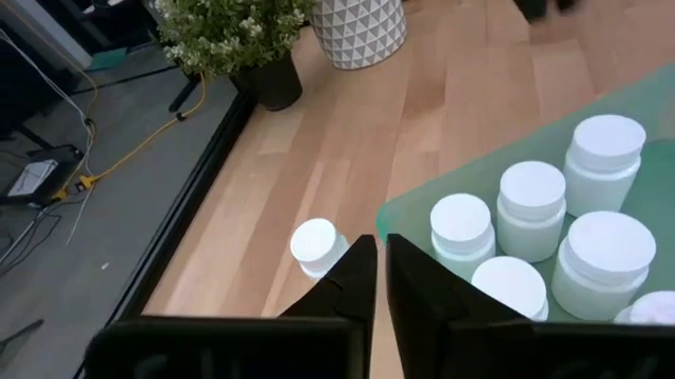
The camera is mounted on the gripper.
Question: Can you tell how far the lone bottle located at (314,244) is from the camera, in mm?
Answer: Looks like 235 millimetres.

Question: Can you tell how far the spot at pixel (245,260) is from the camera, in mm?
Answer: Looks like 338 millimetres.

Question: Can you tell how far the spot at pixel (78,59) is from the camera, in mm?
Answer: Looks like 3607 millimetres.

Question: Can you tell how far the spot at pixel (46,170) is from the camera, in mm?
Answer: Looks like 2454 millimetres.

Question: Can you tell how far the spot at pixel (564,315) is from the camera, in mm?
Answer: Looks like 212 millimetres.

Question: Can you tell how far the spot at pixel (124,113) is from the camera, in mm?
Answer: Looks like 2961 millimetres.

